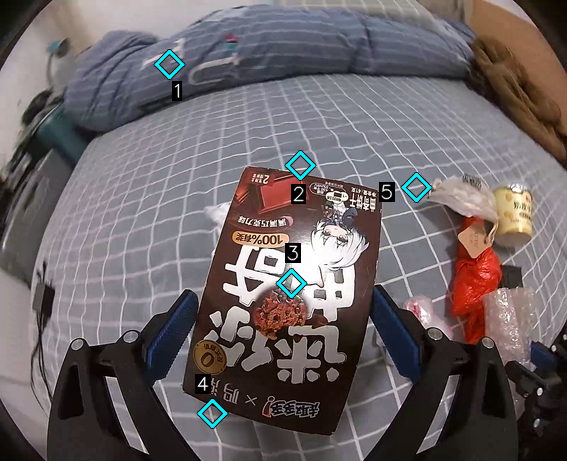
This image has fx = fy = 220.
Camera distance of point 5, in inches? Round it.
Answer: Approx. 10 in.
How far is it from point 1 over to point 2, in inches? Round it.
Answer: Approx. 21 in.
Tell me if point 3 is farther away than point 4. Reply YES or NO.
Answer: NO.
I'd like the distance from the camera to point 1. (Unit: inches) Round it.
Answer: Approx. 17 in.
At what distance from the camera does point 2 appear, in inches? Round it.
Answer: Approx. 12 in.
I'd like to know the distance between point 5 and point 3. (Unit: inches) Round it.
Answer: Approx. 10 in.
